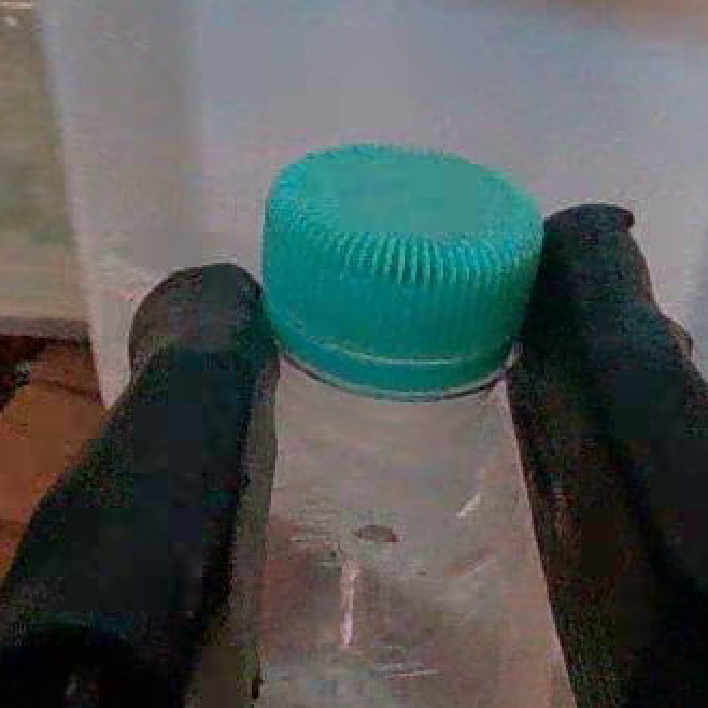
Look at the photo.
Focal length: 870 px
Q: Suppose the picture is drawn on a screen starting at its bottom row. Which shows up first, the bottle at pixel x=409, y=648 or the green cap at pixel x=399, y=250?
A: the bottle
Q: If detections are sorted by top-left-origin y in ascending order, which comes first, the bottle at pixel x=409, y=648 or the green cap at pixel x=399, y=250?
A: the green cap
